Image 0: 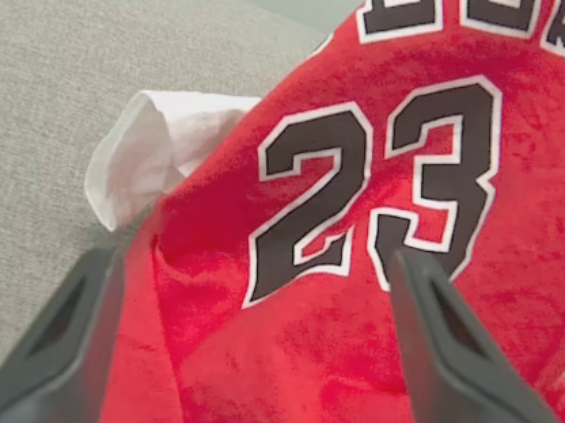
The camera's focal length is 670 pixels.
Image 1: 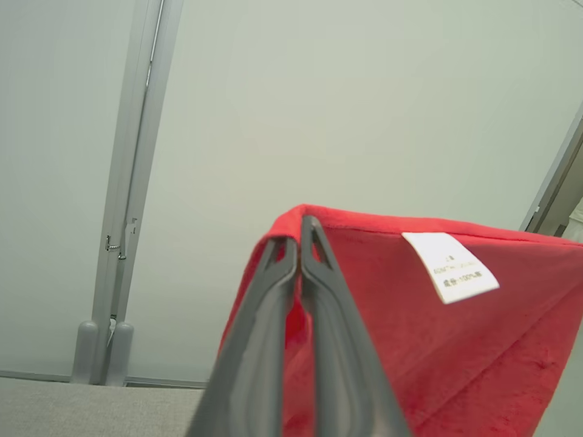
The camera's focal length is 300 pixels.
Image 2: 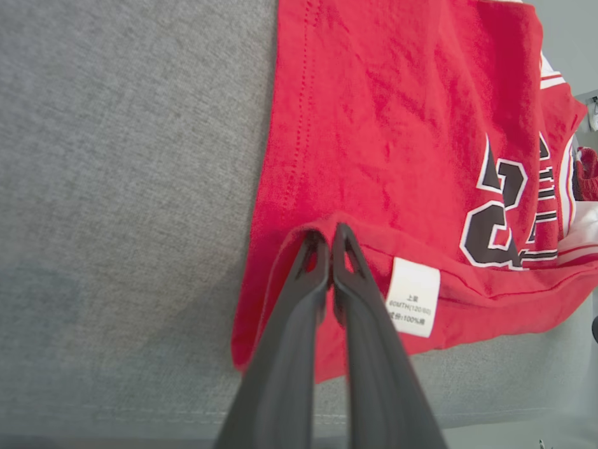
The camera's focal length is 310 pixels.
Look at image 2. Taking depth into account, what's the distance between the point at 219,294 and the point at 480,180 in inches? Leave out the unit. 6.3
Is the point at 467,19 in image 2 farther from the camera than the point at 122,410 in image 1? No.
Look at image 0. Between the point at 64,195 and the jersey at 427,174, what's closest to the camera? jersey at 427,174
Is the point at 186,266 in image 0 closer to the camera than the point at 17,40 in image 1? Yes.
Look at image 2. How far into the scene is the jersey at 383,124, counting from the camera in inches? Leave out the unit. 5.8
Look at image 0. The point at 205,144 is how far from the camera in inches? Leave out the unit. 8.8
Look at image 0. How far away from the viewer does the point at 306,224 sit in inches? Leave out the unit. 9.0
